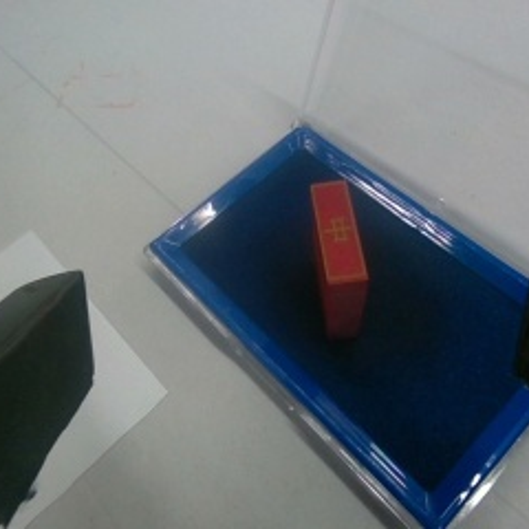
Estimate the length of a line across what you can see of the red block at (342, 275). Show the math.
Actual span ~ 5.0 cm
Endpoints: (329, 180), (351, 338)
Span in pixels = sqrt((351 - 329)**2 + (338 - 180)**2) = 160 px
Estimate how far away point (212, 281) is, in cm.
17.2
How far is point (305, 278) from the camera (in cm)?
16.9
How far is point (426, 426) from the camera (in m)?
0.141
